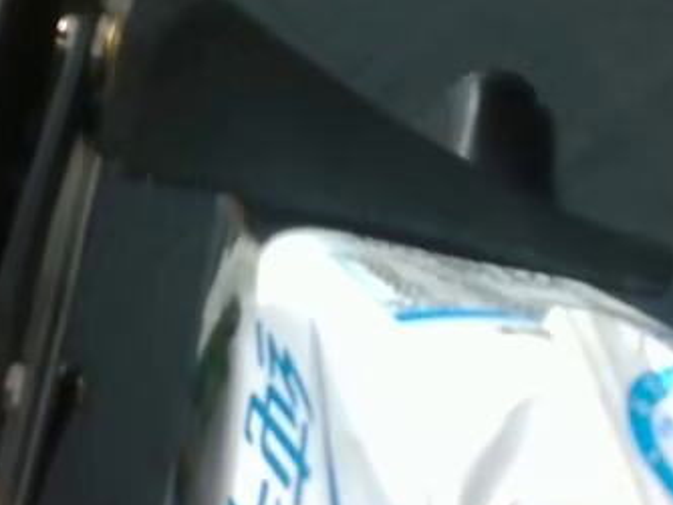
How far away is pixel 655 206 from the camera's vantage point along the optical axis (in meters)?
0.402

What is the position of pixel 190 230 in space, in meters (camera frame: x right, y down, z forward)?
(-0.061, -0.009, 0.509)

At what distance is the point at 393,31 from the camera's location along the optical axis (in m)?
0.478

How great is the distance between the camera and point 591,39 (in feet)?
1.412

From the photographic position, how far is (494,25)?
454 millimetres

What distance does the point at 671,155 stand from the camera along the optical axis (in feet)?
1.323

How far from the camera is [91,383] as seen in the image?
51.6 centimetres

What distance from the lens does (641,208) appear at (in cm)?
40.4

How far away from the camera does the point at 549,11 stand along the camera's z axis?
0.442 m

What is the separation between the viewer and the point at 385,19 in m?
0.482
